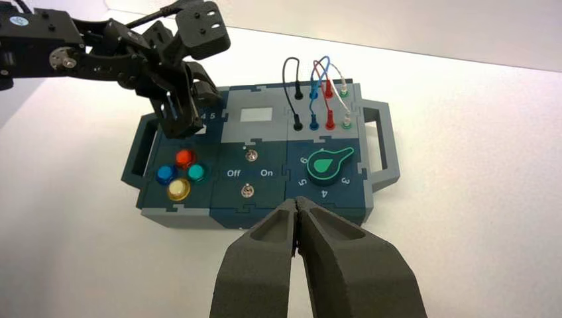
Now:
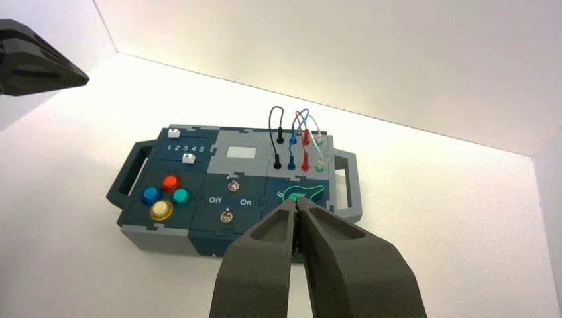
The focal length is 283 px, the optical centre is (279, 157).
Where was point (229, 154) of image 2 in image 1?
[243, 119]
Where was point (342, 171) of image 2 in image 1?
[374, 124]
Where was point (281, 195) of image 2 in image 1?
[306, 161]
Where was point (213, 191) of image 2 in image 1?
[230, 163]
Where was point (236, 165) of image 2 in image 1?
[252, 130]
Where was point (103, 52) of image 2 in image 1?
[93, 12]
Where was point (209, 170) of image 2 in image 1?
[223, 140]
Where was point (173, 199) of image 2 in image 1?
[189, 177]
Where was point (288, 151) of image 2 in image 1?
[309, 109]
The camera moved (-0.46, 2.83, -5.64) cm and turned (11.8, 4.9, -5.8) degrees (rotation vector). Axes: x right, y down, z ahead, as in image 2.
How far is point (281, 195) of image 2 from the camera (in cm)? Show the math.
Match in image 1: (306, 161)
Lens distortion: small
Without the rotation = (306, 161) rotated by (-11.8, -4.9, 5.8) degrees = (278, 222)
Parallax in y = 222 - 195 = 27 px
Pixels from centre = 222 - 157 = 65 px
Depth = (focal length * move down - pixels from centre * move ahead) / parallax = (283 * 2.83 - 65 * (-5.64)) / 27 = (800.89 - (-366.6)) / 27 = 1167.49 / 27 = 43.2 cm
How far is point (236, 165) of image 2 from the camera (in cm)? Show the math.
Match in image 1: (252, 130)
Lens distortion: small
Without the rotation = (252, 130) rotated by (-11.8, -4.9, 5.8) degrees = (227, 185)
Parallax in y = 185 - 165 = 20 px
Pixels from centre = 185 - 157 = 28 px
Depth = (focal length * move down - pixels from centre * move ahead) / parallax = (283 * 2.83 - 28 * (-5.64)) / 20 = (800.89 - (-157.92)) / 20 = 958.81 / 20 = 47.9 cm
